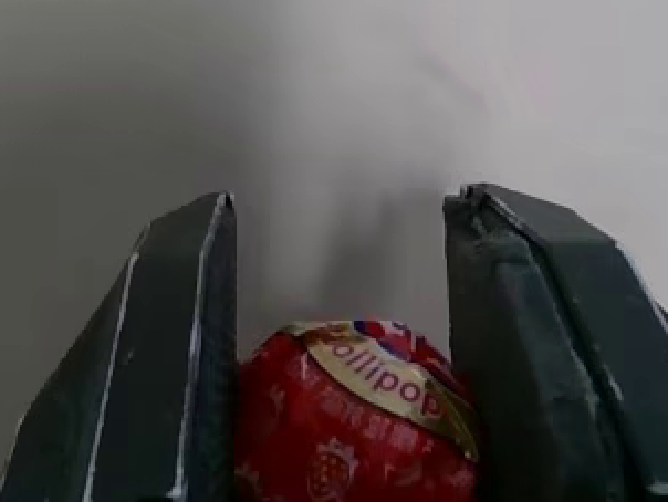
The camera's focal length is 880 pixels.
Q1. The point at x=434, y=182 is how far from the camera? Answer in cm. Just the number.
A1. 11.8

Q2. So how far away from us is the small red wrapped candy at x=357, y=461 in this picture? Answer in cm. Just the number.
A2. 7.9

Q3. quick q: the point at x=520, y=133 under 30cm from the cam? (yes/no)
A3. Yes.

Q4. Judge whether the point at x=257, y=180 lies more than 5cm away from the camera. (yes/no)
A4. Yes.

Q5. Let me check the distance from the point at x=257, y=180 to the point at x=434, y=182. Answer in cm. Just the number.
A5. 2.4

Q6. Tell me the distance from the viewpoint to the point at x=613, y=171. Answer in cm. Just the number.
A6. 12.0

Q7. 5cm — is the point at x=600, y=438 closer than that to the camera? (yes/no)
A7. No.

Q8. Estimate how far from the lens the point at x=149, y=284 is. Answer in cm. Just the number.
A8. 7.4

